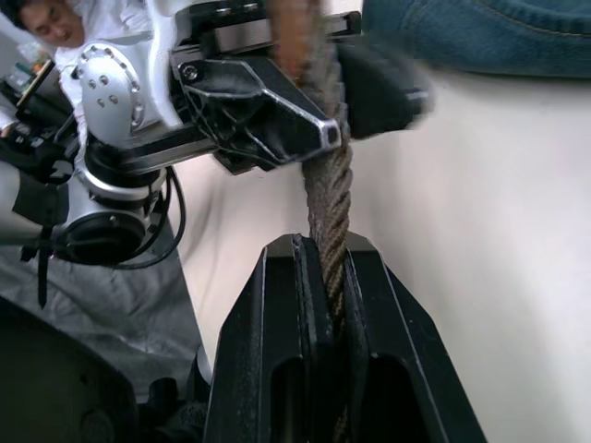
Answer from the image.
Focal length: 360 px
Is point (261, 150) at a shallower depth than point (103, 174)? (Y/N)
Y
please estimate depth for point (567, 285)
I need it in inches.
approximately 6.6 inches
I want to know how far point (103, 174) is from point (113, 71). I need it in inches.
approximately 3.7 inches
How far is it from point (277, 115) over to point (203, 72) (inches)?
approximately 1.9 inches
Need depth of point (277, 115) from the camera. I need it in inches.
approximately 3.4 inches
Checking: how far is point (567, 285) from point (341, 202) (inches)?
approximately 6.1 inches
